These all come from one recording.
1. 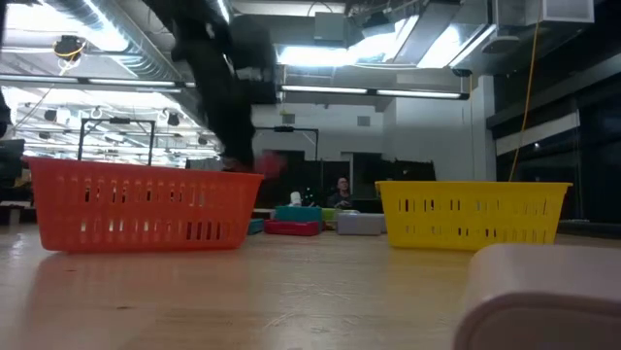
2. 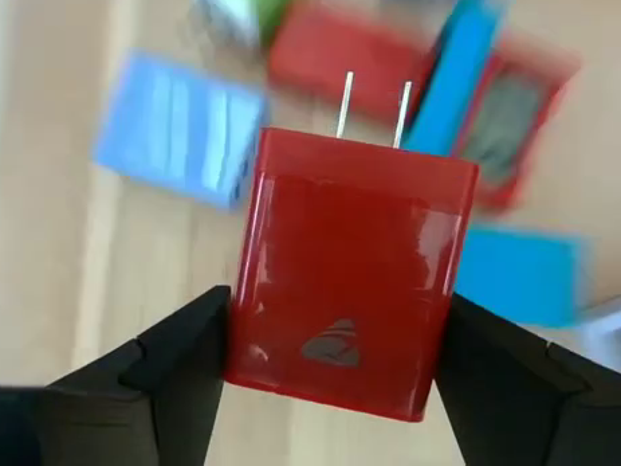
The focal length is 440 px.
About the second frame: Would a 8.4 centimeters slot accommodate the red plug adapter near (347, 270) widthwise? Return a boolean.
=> true
